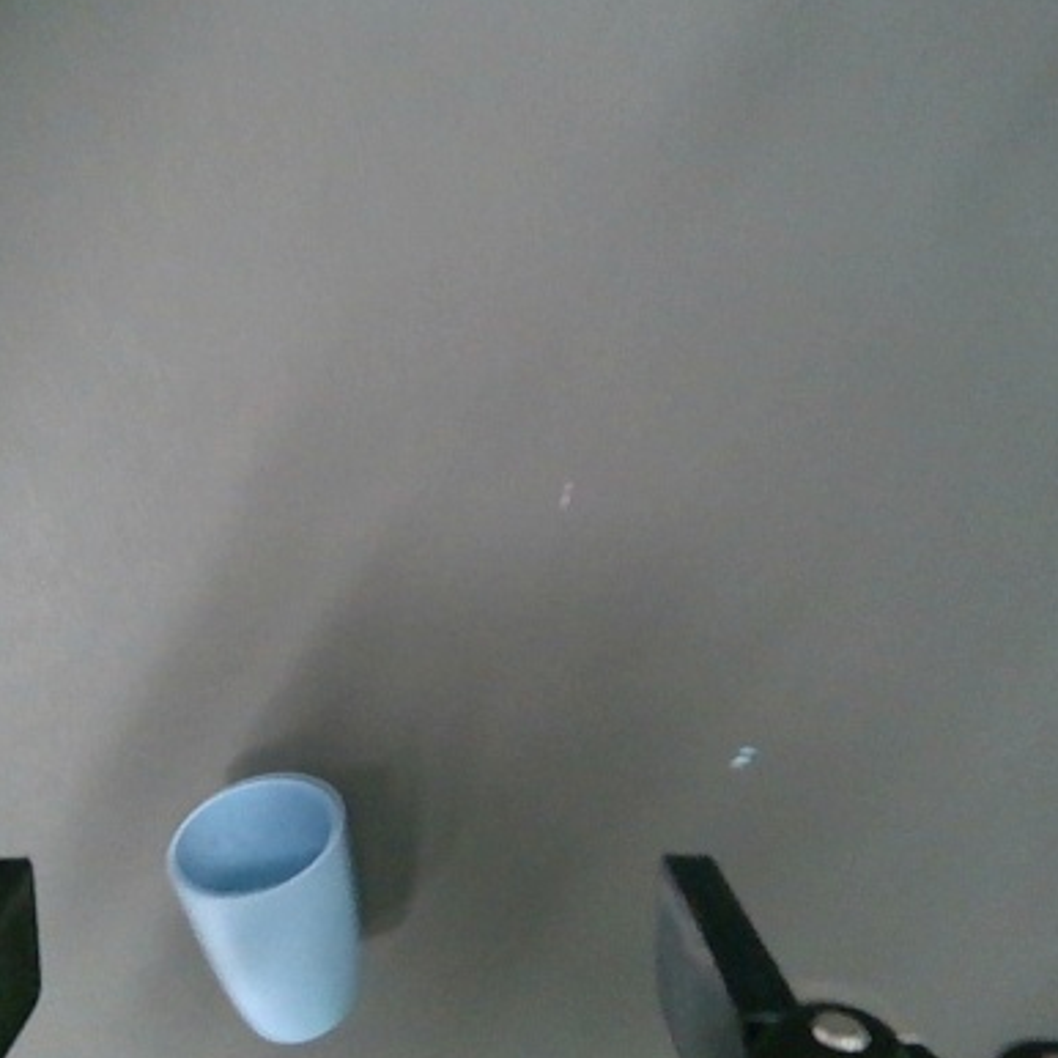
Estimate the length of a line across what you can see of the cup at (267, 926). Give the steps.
Physical span ≈ 12.3 cm
Edges: (248, 780), (283, 1043)
Span in pixels = √((283 - 248)² + (1043 - 780)²) = 265 px
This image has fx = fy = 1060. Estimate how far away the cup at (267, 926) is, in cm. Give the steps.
Depth = focal length · physical span / span in pixels = 1060 · 12.3 / 265 = 49.2 cm
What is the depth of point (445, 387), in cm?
43.7
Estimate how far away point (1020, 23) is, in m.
0.39
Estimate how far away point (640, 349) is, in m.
0.43
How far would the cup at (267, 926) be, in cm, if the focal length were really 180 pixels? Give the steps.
Depth = focal length · physical span / span in pixels = 180 · 12.3 / 265 = 8.4 cm
